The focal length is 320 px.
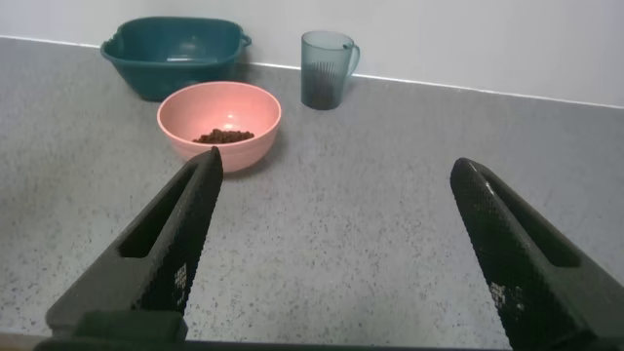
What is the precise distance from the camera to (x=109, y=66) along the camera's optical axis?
60.2 centimetres

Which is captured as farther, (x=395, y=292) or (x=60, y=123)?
(x=60, y=123)

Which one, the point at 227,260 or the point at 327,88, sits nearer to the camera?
the point at 227,260

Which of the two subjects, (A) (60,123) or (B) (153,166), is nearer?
(B) (153,166)

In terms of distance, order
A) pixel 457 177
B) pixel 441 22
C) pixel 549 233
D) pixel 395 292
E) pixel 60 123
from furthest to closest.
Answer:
pixel 441 22, pixel 60 123, pixel 395 292, pixel 457 177, pixel 549 233

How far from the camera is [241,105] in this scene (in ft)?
1.48

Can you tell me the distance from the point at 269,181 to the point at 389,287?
0.624 feet

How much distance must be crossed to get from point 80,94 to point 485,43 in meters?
0.73

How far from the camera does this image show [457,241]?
1.173 ft

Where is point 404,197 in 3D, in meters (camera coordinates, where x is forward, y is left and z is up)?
(0.404, -0.120, -0.024)

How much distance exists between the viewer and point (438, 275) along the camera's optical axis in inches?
12.70

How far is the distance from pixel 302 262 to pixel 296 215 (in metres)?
0.06

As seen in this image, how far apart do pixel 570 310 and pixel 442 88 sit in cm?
67.1

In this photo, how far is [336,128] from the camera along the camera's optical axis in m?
0.51

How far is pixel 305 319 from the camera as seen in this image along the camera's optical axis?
27.8 cm

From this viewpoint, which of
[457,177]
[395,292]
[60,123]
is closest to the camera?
[457,177]

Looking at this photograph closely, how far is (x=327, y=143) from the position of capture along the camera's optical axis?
0.47 m

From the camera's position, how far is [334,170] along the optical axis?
17.01 inches

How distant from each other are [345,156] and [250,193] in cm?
15.1

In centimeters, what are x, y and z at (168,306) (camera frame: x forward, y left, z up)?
(7.7, 3.5, -3.1)

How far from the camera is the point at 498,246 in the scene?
9.2 centimetres

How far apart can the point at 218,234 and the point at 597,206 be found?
0.49 metres

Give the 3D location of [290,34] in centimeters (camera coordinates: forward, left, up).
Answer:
(61.8, 3.8, 28.2)
